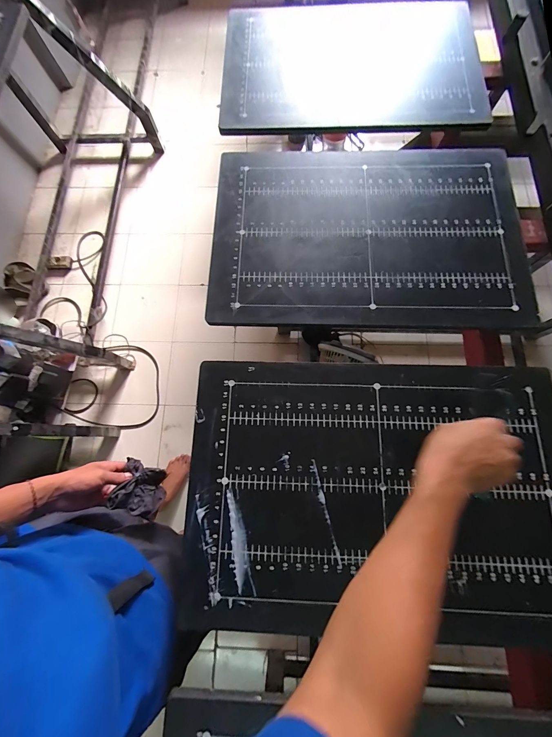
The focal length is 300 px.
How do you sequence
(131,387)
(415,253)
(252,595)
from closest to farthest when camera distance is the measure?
(252,595) < (415,253) < (131,387)

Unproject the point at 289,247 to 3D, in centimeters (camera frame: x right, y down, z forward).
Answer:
(2.6, -23.8, 57.5)

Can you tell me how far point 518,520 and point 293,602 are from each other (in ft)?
1.171

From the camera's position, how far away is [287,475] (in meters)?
0.481

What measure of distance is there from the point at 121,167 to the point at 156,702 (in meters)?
2.275

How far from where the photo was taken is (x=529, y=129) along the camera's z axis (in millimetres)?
613

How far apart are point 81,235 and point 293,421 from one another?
6.414 feet

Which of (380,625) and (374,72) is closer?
(380,625)

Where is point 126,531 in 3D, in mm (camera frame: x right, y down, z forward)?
(-286, 312, 578)

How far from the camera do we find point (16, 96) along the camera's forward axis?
1616 millimetres

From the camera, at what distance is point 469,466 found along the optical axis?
13.39 inches

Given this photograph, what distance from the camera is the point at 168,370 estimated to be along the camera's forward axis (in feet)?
4.937

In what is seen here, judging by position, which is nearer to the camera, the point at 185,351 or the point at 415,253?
the point at 415,253

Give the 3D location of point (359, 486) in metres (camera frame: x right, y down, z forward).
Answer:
(0.132, 0.186, 0.473)

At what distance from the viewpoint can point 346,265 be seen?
561 millimetres

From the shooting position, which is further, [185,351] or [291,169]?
[185,351]

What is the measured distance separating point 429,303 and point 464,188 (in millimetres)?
276

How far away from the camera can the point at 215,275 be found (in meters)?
0.569

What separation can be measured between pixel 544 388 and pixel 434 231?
13.42 inches

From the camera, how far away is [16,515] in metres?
0.442

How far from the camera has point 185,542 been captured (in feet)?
2.002

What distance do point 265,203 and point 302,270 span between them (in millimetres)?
178

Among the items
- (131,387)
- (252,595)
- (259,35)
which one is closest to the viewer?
(252,595)
